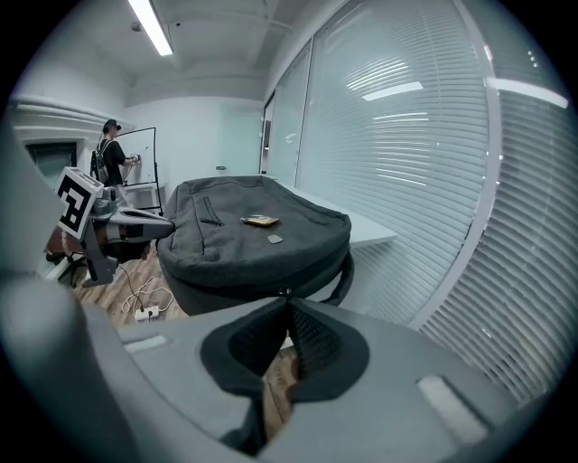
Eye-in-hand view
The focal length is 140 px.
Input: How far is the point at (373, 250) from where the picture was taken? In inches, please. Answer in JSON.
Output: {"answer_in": 20}
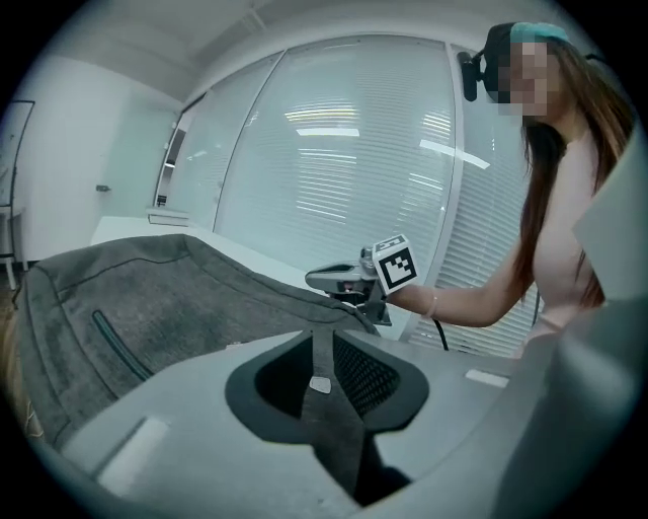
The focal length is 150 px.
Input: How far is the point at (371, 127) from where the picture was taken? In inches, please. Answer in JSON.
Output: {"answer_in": 19}
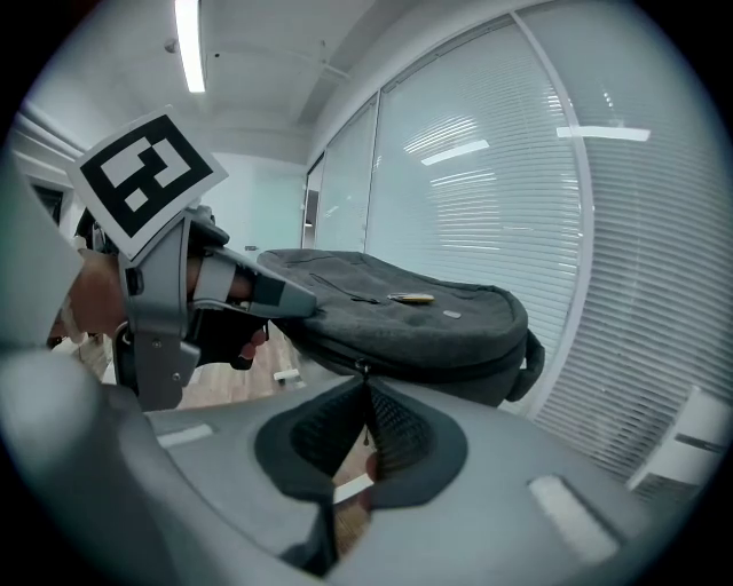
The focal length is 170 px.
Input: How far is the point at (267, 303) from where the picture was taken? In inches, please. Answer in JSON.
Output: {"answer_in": 4}
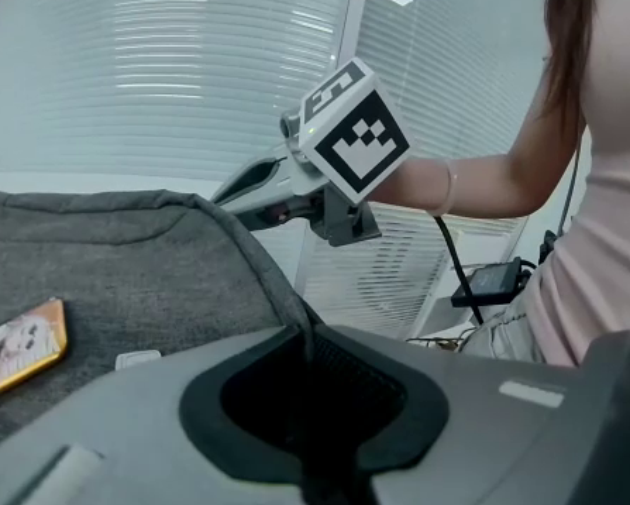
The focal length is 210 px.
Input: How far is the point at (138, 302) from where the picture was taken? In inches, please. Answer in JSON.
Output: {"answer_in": 4}
